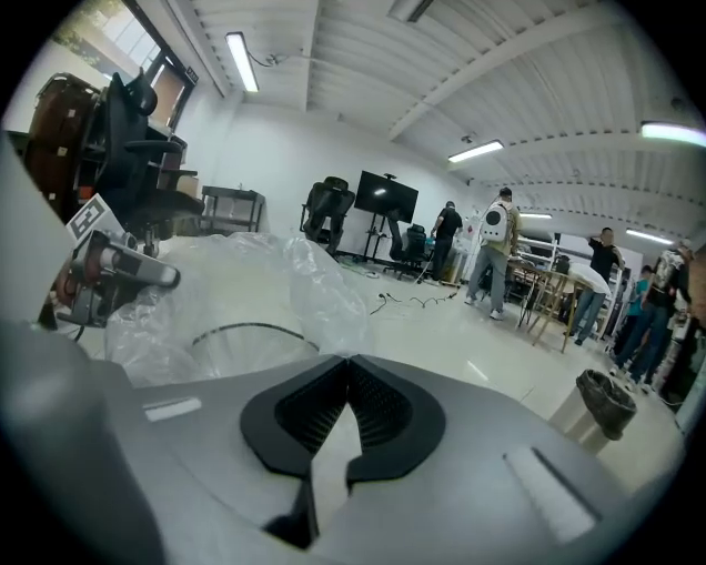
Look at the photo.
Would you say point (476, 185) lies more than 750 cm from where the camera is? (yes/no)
no
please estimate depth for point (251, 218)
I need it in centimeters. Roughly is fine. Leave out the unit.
237
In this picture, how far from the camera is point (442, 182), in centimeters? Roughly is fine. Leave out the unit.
347
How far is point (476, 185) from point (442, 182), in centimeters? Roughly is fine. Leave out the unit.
125
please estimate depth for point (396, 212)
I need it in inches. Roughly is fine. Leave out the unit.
108
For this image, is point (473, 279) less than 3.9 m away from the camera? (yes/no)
yes
